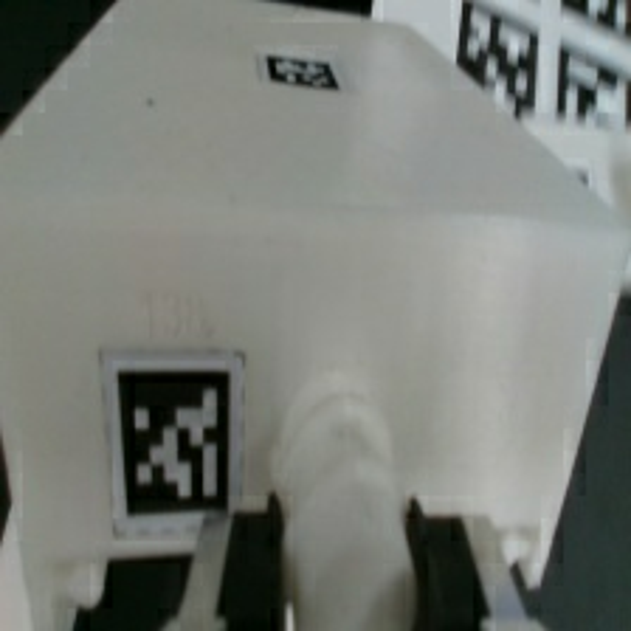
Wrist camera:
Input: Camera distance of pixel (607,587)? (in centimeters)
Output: 20.9 centimeters
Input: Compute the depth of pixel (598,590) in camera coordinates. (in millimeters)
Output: 209 millimeters
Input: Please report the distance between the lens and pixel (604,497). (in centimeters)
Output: 21.7 centimeters
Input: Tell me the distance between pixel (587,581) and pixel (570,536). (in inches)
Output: 0.5 inches
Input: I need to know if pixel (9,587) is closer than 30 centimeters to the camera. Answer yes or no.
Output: yes
